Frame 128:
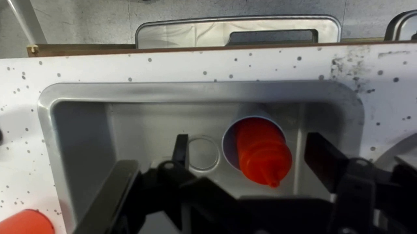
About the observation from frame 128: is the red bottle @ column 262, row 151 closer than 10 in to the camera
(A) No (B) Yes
B
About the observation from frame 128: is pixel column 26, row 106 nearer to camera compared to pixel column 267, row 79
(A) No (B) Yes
A
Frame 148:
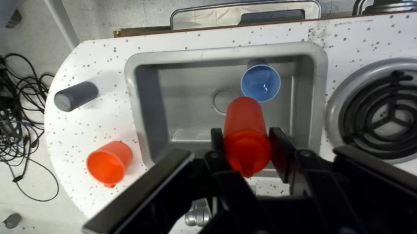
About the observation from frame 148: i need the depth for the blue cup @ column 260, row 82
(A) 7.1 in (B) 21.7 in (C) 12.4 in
C
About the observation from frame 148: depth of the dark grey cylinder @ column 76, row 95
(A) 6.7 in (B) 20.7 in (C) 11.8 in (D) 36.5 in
C
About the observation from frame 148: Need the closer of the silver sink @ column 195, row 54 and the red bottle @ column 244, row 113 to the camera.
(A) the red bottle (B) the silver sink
A
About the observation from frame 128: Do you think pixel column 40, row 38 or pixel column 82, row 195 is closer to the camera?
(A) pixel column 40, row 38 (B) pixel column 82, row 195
B
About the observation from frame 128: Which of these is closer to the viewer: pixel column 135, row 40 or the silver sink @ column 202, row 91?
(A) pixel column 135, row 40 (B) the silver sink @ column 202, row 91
B
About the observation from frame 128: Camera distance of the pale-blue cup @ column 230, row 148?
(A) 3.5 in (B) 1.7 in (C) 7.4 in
C
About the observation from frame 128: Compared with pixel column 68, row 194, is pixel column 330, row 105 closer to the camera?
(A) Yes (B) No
A
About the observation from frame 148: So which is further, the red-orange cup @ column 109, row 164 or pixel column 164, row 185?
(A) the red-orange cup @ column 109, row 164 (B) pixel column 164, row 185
A
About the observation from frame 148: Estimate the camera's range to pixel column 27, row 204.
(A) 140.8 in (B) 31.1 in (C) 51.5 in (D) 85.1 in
C
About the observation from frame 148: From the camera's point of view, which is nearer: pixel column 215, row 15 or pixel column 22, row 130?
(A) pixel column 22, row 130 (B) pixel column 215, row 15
B
